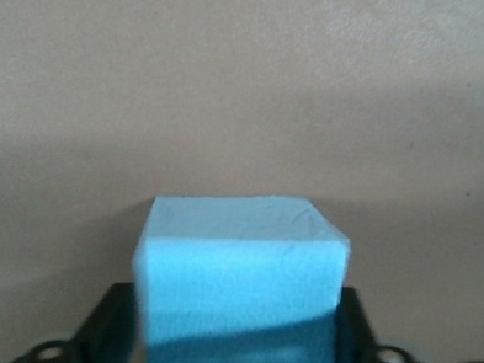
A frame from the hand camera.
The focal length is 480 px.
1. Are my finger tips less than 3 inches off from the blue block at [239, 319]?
Yes.
